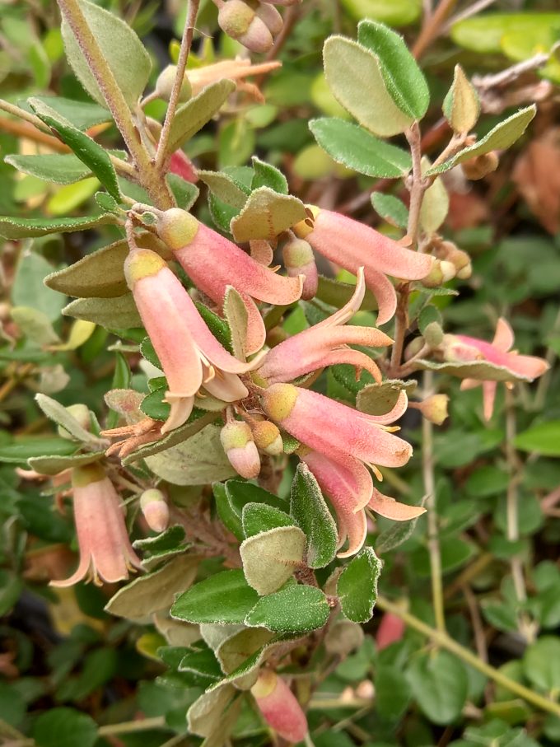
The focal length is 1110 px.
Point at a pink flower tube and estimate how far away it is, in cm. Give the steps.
Pixel: (180, 338)
Edge pixels: (136, 250), (225, 400)
Apparent span = sqrt((225 - 136)^2 + (400 - 250)^2) = 174 px
Real span: about 2.8 cm
Depth = focal length * real span / apparent span = 1110 * 2.8 / 174 = 17.9 cm
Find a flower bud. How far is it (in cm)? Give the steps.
Pixel: (301, 265)
Edge pixels: (293, 240), (312, 297)
Apparent span = sqrt((312 - 293)^2 + (297 - 240)^2) = 60 px
Real span: about 1.1 cm
Depth = focal length * real span / apparent span = 1110 * 1.1 / 60 = 20.4 cm
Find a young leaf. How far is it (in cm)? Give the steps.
Pixel: (492, 140)
Edge pixels: (426, 175), (536, 111)
Apparent span = sqrt((536 - 426)^2 + (175 - 111)^2) = 127 px
Real span: about 2.2 cm
Depth = focal length * real span / apparent span = 1110 * 2.2 / 127 = 19.2 cm
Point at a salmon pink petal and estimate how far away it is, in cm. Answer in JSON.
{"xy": [394, 508], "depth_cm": 19.5}
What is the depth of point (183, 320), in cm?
18.0
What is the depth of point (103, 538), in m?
0.224
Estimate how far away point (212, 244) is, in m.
0.187
